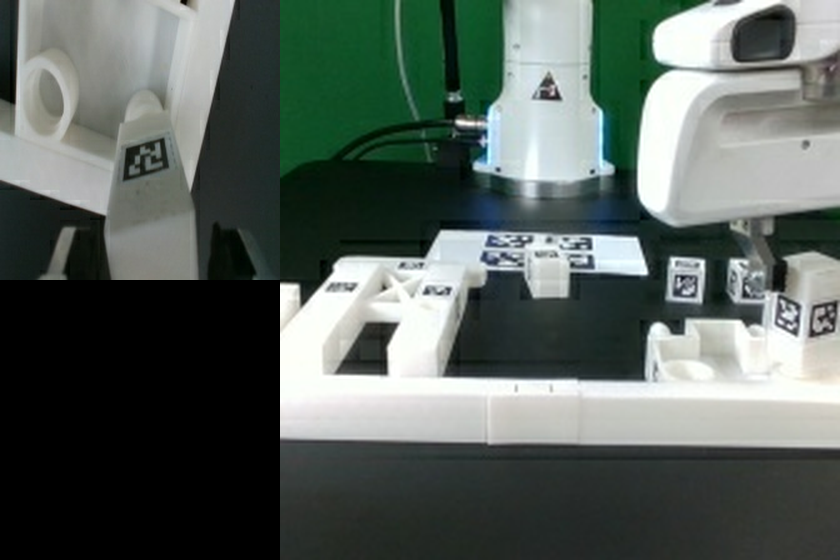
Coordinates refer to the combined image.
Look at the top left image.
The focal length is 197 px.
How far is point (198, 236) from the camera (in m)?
0.189
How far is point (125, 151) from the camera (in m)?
0.099
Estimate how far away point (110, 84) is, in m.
0.151
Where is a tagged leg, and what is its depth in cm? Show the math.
Pixel: (150, 188)
Endpoints: (111, 189), (188, 189)
Size in the image = 188 − 111 = 77 px
Real size ≈ 3.0 cm
Depth = focal length × real size ÷ size in the image = 197 × 3.0 ÷ 77 = 7.7 cm
